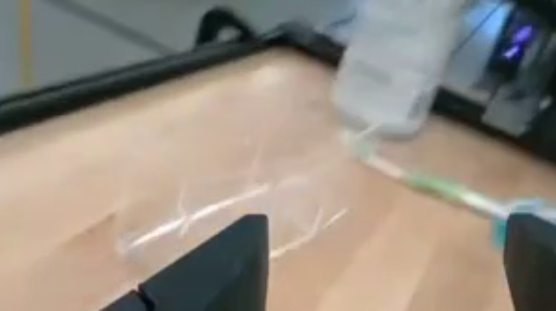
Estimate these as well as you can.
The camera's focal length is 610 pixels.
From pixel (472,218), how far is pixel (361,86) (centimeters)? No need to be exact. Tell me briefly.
Straight-line distance, pixel (472,218) to pixel (361,86): 18 centimeters.

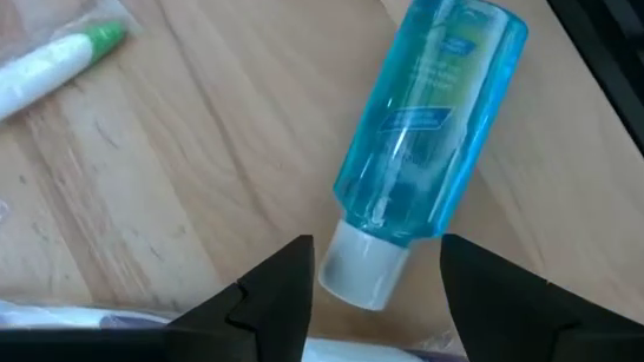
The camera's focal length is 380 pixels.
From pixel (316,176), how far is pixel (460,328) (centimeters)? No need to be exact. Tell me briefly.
Straight-line distance, pixel (316,176) to pixel (460,328): 6 centimeters.

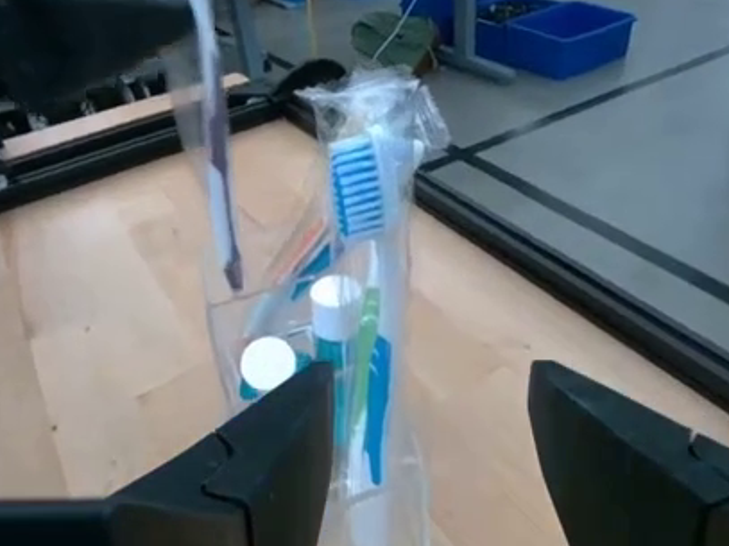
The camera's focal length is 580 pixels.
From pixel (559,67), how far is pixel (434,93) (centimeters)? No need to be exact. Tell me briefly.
Straight-line distance, pixel (559,67) to pixel (434,93): 60 centimeters.

